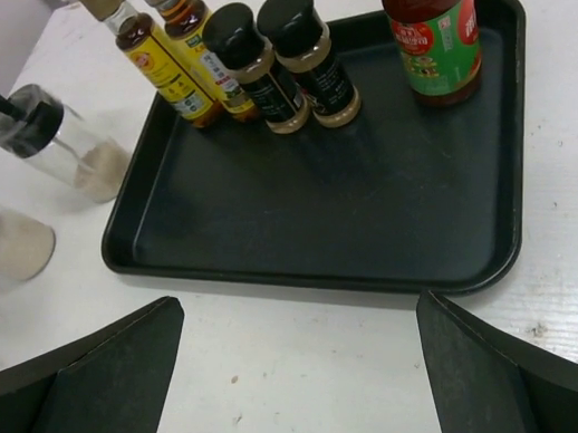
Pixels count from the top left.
the yellow-labelled condiment bottle @ (141, 39) L-R distance from jaws ... 12.9 cm to the left
the black tray @ (402, 199) or the jar @ (0, 240) nearest fingertips ... the black tray
the yellow-labelled condiment bottle @ (141, 39) along-axis offset from the fingertips ... 26.7 cm
